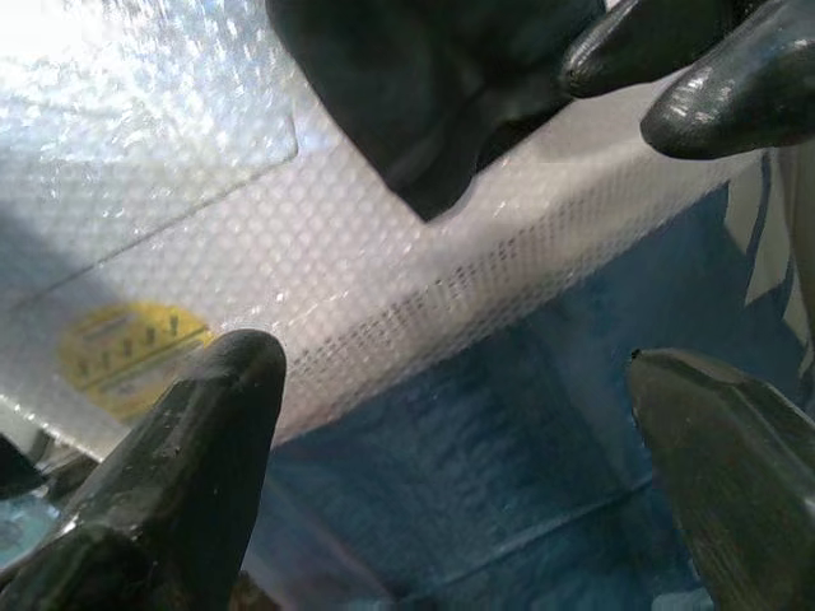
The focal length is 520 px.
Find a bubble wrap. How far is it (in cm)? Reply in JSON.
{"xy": [303, 251], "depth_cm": 26.5}
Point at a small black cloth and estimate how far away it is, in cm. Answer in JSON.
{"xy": [434, 85], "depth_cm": 22.7}
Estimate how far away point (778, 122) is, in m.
0.112
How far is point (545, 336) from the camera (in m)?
0.378
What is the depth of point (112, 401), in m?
0.267
